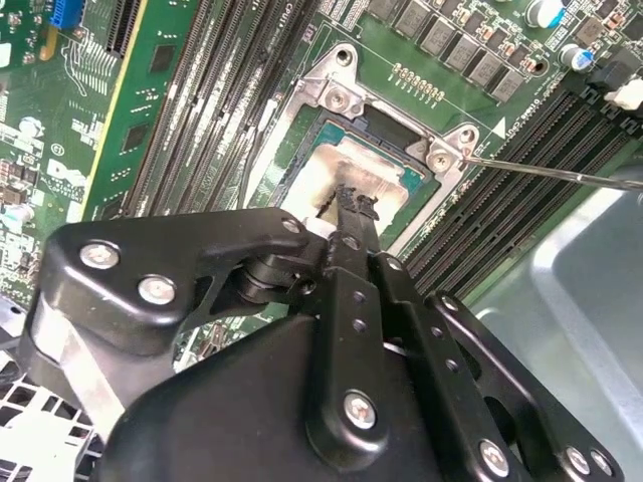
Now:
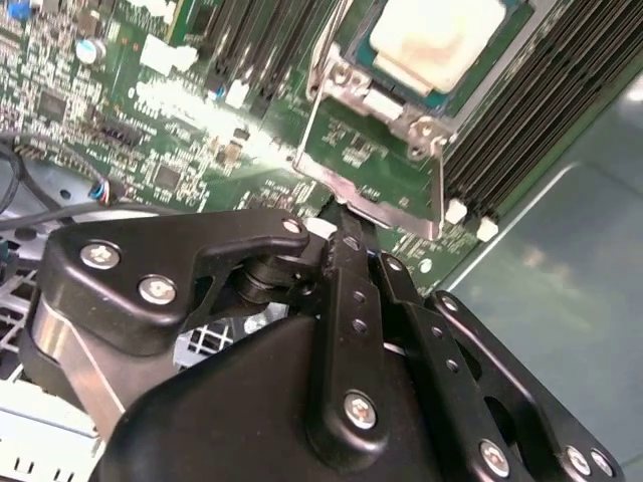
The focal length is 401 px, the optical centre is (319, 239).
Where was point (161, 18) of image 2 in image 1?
[82, 188]
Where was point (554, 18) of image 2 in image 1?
[460, 190]
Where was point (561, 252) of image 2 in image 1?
hidden
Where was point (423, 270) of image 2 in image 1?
hidden
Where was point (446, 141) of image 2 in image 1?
hidden
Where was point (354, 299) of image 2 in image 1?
on the gripper
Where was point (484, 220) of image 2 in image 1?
hidden
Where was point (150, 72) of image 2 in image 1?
hidden
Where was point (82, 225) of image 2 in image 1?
on the gripper
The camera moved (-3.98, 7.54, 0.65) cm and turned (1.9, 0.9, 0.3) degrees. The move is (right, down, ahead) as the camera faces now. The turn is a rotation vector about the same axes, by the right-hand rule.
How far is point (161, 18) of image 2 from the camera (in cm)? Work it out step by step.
Match in image 1: (82, 188)
Lens distortion: small
With the camera's turn undone = (82, 188) rotated by (-1.9, -0.9, -0.3) degrees = (74, 202)
Disparity in y = 202 - 18 = 184 px
Pixels from centre = 202 - 239 = -37 px
Depth = (focal length × move down - pixels from centre × move ahead) / disparity = (401 × 7.54 - (-37) × 0.65) / 184 = (3023.54 - (-24.05)) / 184 = 3047.59 / 184 = 16.6 cm
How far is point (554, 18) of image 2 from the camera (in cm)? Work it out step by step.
Match in image 1: (460, 190)
Lens distortion: small
With the camera's turn undone = (460, 190) rotated by (-1.9, -0.9, -0.3) degrees = (452, 203)
Disparity in y = 203 - 18 = 185 px
Pixels from centre = 203 - 239 = -36 px
Depth = (focal length × move down - pixels from centre × move ahead) / disparity = (401 × 7.54 - (-36) × 0.65) / 185 = (3023.54 - (-23.4)) / 185 = 3046.94 / 185 = 16.5 cm
